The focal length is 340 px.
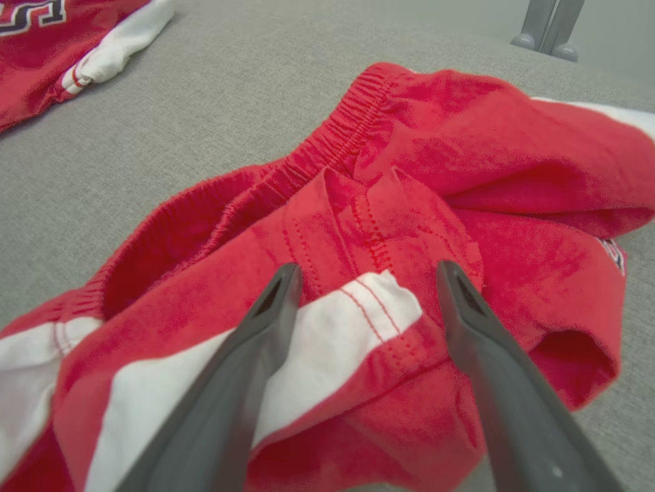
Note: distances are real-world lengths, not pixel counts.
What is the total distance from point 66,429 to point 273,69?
25.2cm

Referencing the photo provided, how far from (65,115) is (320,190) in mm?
262

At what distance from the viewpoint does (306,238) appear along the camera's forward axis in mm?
112

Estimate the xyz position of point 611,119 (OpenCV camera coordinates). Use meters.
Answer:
(0.105, -0.047, 0.113)

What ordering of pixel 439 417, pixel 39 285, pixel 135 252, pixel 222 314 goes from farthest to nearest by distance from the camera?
pixel 39 285
pixel 135 252
pixel 222 314
pixel 439 417

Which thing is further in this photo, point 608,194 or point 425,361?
point 608,194

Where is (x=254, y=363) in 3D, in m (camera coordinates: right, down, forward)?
(-0.016, 0.026, 0.075)

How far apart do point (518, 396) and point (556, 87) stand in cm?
25.0

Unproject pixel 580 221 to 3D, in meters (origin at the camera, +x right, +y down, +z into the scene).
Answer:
(0.099, -0.010, 0.122)

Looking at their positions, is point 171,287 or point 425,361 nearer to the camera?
point 425,361

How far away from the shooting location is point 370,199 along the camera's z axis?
0.116 metres

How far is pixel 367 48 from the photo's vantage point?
0.879ft

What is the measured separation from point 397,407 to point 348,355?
0.018m

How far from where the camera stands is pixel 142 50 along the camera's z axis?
1.017ft

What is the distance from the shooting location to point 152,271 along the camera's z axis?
14.1cm

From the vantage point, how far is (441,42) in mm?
269

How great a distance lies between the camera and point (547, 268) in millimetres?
110

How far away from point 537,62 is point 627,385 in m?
0.239

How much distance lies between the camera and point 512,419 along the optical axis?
0.059 m

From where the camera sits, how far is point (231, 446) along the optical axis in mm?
62

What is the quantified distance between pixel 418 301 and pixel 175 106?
0.780ft

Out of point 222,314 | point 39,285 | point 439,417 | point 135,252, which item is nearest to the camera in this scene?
point 439,417
